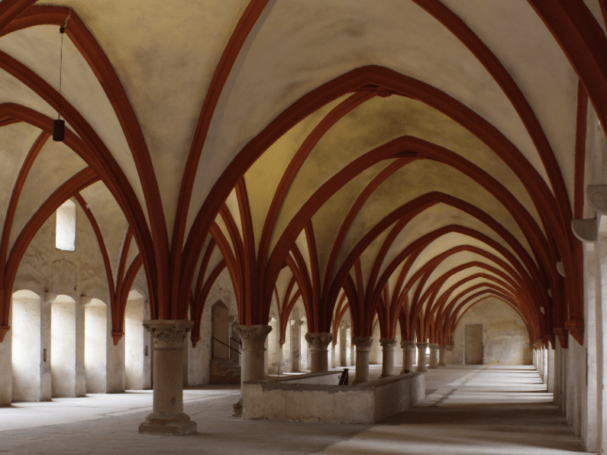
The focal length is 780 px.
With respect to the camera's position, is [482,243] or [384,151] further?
[482,243]

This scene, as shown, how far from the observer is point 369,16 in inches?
444

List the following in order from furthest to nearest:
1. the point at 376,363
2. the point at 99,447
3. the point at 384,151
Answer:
the point at 376,363 > the point at 384,151 > the point at 99,447

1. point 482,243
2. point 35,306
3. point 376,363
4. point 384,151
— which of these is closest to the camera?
point 384,151

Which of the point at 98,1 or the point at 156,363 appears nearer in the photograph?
the point at 98,1

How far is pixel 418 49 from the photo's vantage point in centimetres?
1190

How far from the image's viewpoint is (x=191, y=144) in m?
12.5

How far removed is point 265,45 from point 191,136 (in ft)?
6.61

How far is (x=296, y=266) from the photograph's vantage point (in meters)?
22.1

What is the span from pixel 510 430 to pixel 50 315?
13.5 metres

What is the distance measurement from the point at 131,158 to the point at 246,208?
15.2 ft

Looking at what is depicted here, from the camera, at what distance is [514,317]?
57.6 metres

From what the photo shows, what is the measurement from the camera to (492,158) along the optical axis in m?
16.7

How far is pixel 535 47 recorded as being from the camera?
30.9 feet

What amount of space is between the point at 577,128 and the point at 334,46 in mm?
4015

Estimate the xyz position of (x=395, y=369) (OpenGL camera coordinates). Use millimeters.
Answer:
(5213, -8126, -44771)

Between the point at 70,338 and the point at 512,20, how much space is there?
1715cm

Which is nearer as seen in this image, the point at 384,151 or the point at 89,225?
the point at 384,151

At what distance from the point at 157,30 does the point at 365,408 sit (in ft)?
25.2

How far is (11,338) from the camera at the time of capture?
1989 centimetres

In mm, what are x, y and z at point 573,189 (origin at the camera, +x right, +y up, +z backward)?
(3806, 533, -11177)

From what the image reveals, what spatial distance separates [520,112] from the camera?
35.2 ft

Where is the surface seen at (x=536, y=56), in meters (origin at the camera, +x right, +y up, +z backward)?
(2.82, 2.07, -9.59)
